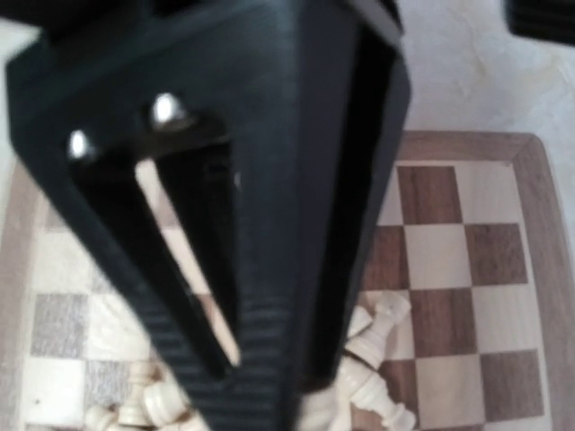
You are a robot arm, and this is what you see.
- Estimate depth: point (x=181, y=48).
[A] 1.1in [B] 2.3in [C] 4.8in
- B
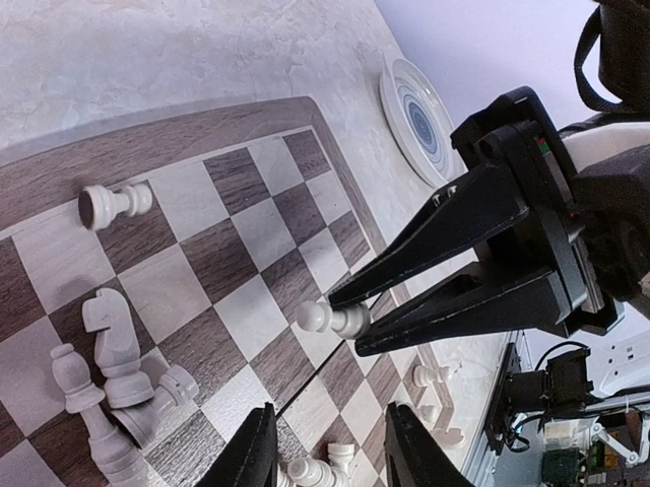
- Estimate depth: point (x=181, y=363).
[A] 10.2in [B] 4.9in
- B
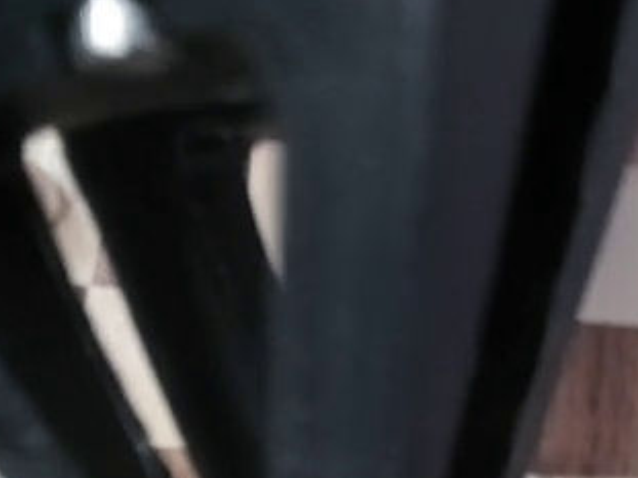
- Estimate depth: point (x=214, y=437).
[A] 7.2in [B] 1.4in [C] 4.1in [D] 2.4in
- C
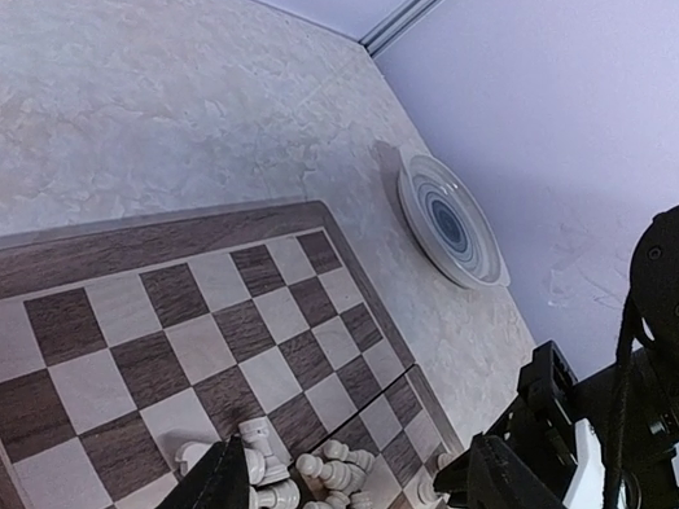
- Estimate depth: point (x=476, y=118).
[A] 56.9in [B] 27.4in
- B
